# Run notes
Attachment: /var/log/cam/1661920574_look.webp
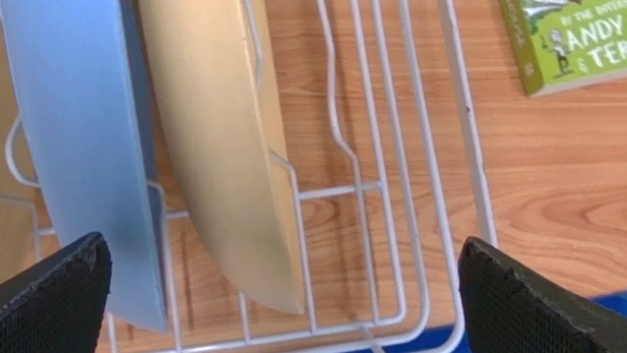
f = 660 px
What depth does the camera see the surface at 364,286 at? approx. 32.8 cm
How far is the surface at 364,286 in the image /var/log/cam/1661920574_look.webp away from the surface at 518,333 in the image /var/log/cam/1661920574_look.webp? approx. 21.8 cm
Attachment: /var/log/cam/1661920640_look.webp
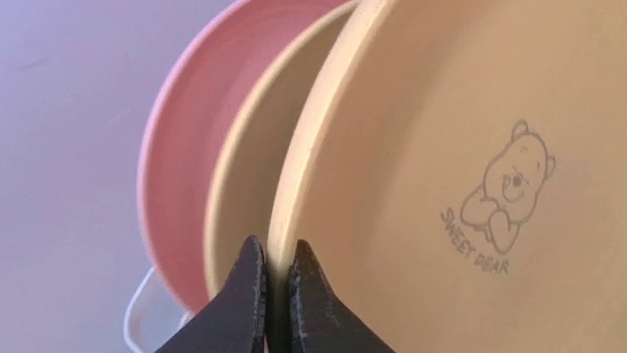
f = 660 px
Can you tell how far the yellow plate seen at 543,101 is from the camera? approx. 17.9 cm
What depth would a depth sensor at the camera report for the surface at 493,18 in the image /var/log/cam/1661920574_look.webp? approx. 34.8 cm
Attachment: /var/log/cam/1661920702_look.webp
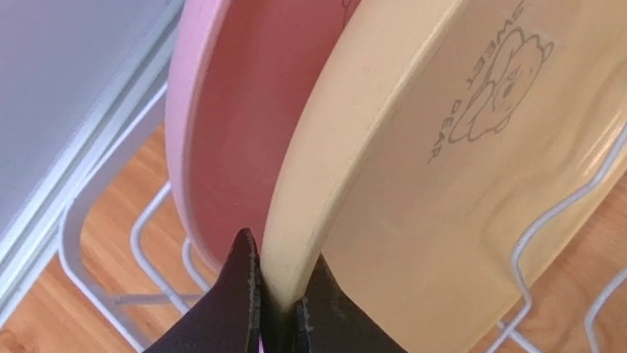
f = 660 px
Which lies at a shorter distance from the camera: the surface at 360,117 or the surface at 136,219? the surface at 360,117
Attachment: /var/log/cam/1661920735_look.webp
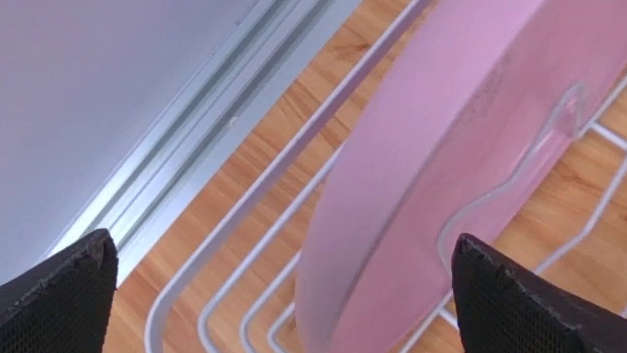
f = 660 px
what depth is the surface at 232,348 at approx. 33.1 cm
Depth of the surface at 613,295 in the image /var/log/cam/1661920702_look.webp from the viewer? approx. 27.4 cm
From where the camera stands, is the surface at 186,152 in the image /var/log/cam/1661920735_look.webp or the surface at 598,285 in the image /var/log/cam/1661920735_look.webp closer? the surface at 598,285 in the image /var/log/cam/1661920735_look.webp
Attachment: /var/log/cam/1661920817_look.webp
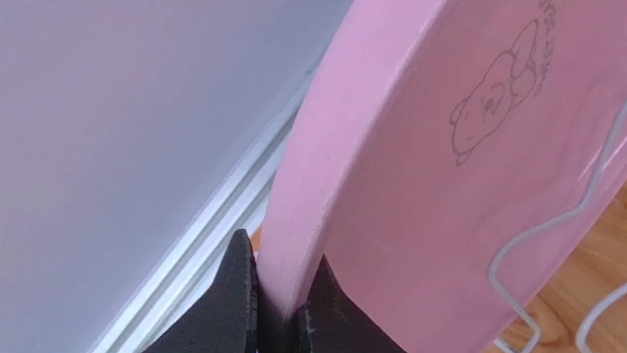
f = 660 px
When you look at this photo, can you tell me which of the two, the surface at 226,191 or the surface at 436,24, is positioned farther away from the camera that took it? the surface at 226,191
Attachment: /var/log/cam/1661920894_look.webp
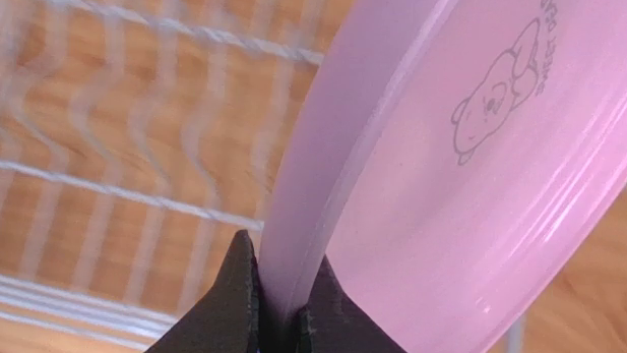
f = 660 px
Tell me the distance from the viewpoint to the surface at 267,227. approx. 10.7 cm
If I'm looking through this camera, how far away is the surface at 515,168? approx. 19.7 cm
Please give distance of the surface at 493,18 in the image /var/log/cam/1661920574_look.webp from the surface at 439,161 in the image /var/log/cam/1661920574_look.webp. approx. 8.1 cm
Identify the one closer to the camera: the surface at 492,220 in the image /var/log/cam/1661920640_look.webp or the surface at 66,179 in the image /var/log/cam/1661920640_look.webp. the surface at 492,220 in the image /var/log/cam/1661920640_look.webp
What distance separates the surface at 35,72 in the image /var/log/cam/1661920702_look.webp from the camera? approx. 36.8 cm
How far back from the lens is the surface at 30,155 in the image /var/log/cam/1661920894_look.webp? approx. 40.4 cm
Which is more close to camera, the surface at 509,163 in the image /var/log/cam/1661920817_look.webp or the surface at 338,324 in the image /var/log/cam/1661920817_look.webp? the surface at 338,324 in the image /var/log/cam/1661920817_look.webp
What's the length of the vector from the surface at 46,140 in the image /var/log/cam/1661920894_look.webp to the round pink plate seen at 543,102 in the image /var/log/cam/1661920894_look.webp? approx. 32.0 cm
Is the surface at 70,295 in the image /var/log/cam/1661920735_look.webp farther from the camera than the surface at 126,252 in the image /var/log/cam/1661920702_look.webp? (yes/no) no
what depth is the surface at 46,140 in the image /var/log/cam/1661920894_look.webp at approx. 40.7 cm
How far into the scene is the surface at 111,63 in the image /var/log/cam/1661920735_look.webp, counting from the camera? approx. 35.1 cm
